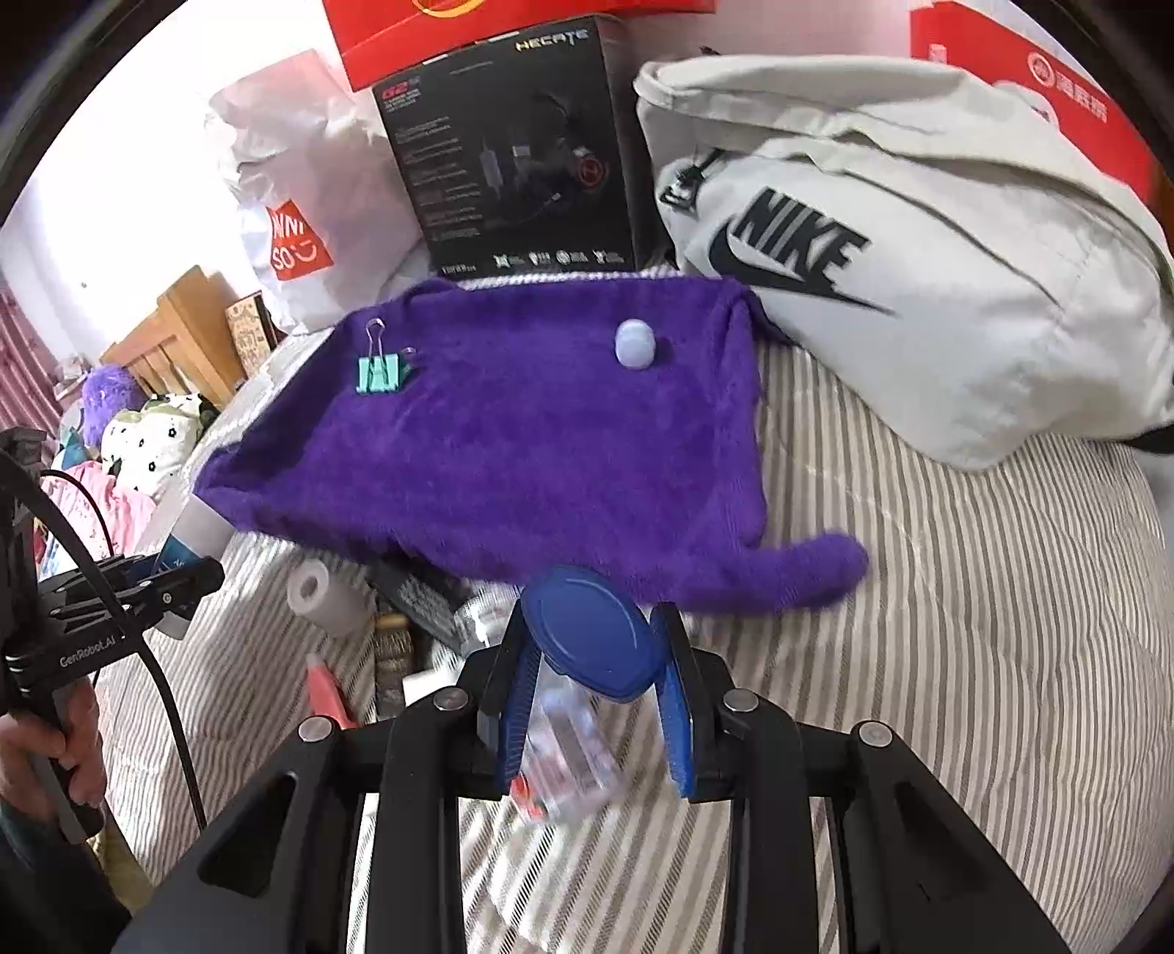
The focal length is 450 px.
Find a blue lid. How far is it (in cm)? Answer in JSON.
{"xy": [588, 630], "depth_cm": 9.5}
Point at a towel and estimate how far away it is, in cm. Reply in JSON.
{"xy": [519, 455], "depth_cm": 23.9}
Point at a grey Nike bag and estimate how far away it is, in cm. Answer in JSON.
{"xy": [907, 220], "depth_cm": 14.2}
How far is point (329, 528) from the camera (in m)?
0.194
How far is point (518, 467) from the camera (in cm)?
23.3
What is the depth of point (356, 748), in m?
0.064
